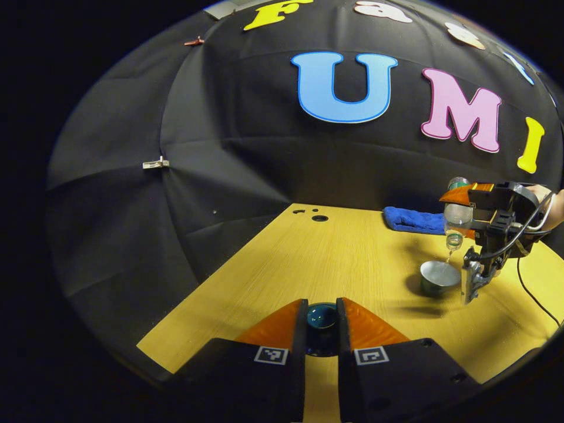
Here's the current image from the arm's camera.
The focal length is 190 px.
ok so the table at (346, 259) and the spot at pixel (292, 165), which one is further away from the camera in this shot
The spot at pixel (292, 165) is the more distant one.
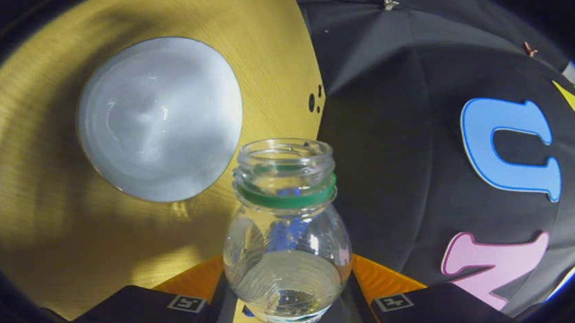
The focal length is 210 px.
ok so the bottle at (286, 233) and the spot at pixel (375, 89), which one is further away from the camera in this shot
The spot at pixel (375, 89) is the more distant one.
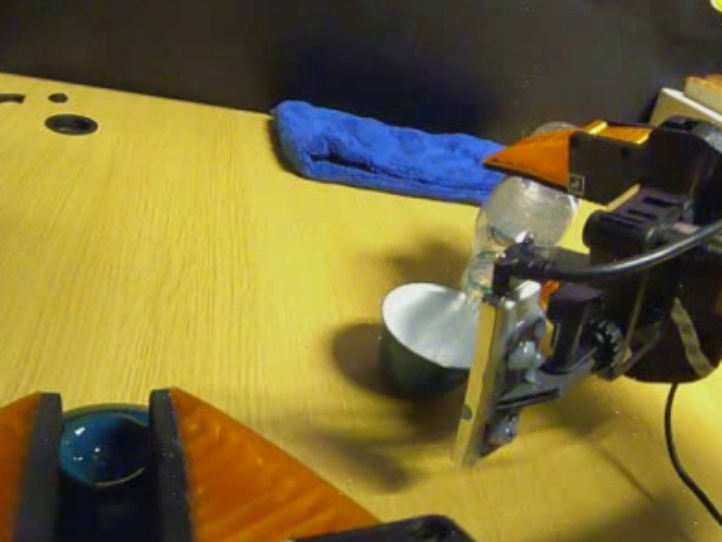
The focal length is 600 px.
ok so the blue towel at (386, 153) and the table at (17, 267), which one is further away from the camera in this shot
The blue towel is the more distant one.
